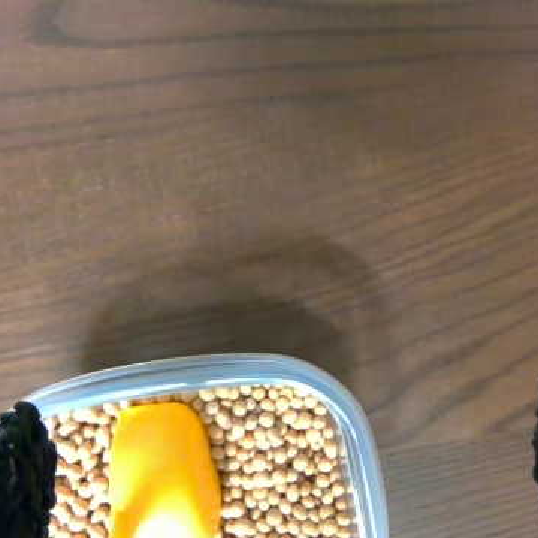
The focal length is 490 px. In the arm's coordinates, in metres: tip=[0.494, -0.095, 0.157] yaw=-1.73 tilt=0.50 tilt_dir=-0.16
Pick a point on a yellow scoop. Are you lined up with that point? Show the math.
Yellow scoop: at (165, 478)
Going straight down, the gripper lands at: (278, 372)
Error right in the picture ~ -0.042 m
Error up in the picture ~ -0.038 m
Picture right, in the arm's axes = (cos(yaw), sin(yaw)) = (cos(-1.73), sin(-1.73)) = (-0.159, -0.987)
Picture up, in the arm's axes = (-sin(yaw), cos(yaw)) = (0.987, -0.159)
Move = error right * picture right + error up * picture up = -0.042 * (-0.159, -0.987) + (-0.038) * (0.987, -0.159) = (-0.031, 0.047) m
Goal = tip + move = (0.494, -0.095) + (-0.031, 0.047) = (0.463, -0.048) m
Length of the move = sqrt((-0.031)**2 + 0.047**2) = 0.056 m
Lined up (within 0.02 m)? 0.056 >= 0.02, so no
